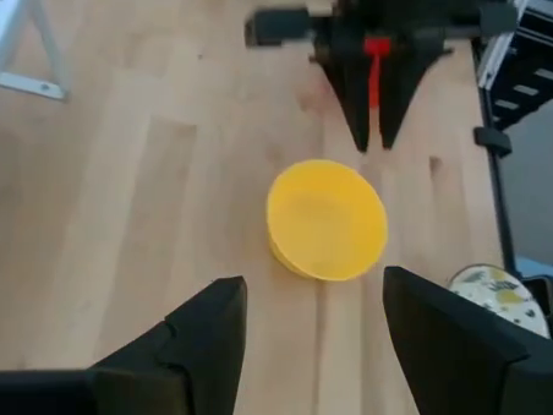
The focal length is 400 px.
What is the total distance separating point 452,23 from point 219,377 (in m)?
0.256

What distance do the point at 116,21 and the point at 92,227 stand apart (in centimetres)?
23.9

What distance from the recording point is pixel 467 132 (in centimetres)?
52.7

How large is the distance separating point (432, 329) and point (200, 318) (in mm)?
46

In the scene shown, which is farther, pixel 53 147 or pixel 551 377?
pixel 53 147

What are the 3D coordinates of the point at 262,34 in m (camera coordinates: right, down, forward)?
(-0.008, -0.102, 0.235)

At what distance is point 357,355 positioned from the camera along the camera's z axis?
0.370 m

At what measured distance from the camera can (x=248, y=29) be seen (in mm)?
241

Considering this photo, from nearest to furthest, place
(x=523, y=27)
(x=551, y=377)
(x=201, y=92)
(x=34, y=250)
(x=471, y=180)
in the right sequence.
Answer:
(x=551, y=377) → (x=34, y=250) → (x=201, y=92) → (x=471, y=180) → (x=523, y=27)

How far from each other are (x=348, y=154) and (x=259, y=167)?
0.355 feet

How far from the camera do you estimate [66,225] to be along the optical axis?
0.341 meters

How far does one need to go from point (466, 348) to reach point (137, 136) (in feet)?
1.238

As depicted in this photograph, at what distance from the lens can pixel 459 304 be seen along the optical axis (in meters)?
0.081

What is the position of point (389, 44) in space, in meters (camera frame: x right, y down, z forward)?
(0.075, -0.108, 0.263)

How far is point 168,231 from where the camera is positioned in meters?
0.364

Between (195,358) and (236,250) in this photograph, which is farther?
(236,250)

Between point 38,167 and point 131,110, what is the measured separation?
0.102 metres

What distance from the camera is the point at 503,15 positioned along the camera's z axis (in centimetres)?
25.8

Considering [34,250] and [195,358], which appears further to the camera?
[34,250]

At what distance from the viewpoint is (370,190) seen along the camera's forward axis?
387mm

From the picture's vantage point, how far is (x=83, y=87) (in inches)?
15.51

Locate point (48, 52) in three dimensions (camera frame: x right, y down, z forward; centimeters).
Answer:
(-19.2, -13.1, 33.1)

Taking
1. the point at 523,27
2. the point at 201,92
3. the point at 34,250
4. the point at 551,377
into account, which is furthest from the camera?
the point at 523,27
